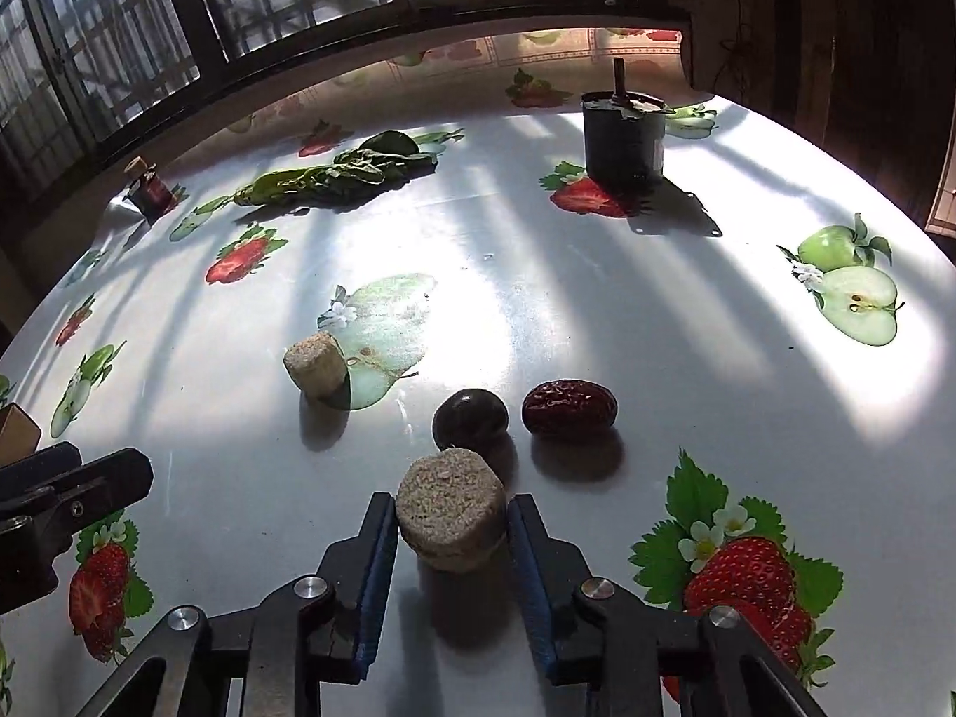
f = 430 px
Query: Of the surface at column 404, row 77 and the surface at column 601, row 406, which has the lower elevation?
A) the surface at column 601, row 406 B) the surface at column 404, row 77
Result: A
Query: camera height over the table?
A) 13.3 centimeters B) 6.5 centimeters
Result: A
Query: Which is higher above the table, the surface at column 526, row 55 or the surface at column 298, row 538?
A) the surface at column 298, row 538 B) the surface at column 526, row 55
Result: B
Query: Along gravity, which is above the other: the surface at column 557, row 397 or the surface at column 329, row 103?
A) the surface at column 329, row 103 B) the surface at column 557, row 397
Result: A
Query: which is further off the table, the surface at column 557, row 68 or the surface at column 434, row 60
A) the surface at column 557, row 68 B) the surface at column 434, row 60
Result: B
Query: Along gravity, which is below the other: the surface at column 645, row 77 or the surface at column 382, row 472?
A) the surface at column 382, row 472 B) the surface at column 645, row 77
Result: A
